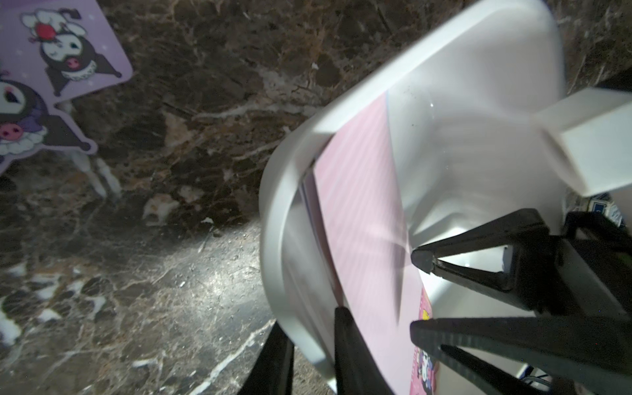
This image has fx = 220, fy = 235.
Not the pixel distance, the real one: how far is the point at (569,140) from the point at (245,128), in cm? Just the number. 12.8
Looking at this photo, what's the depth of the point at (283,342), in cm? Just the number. 7.3
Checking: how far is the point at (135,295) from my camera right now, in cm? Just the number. 11.2
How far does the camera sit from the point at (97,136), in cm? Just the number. 9.3
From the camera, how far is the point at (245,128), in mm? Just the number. 116
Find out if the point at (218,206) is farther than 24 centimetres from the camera No.
